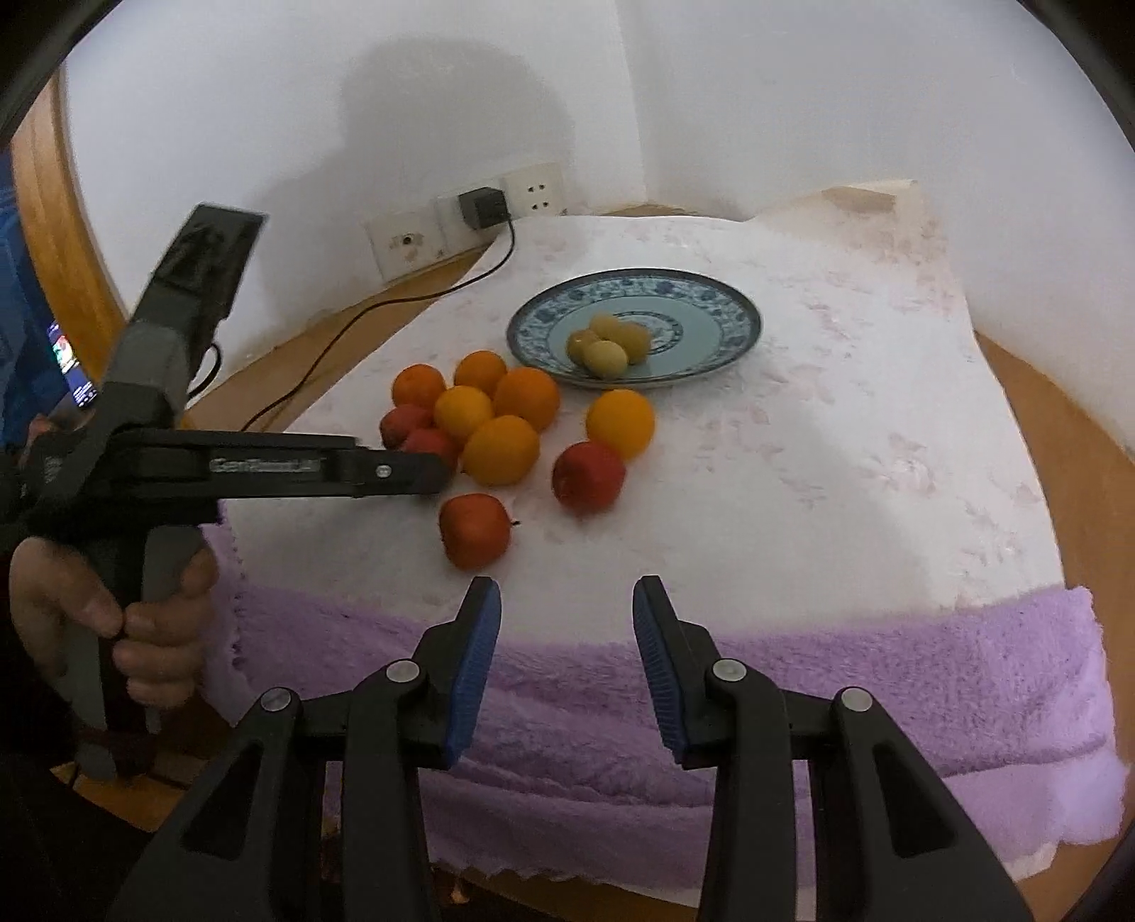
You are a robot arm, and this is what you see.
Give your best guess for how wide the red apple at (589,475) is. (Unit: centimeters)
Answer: About 3.0 cm across.
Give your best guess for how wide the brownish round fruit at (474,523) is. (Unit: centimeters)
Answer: About 3.0 cm across.
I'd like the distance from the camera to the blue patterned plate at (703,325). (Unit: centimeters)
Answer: It's about 28.9 cm away.
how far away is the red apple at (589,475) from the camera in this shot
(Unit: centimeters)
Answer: Its depth is about 18.1 cm.
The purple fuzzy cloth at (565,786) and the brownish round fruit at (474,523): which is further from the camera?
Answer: The brownish round fruit is the more distant one.
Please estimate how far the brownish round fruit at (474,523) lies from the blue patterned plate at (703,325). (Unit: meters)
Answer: That's roughly 0.218 m.
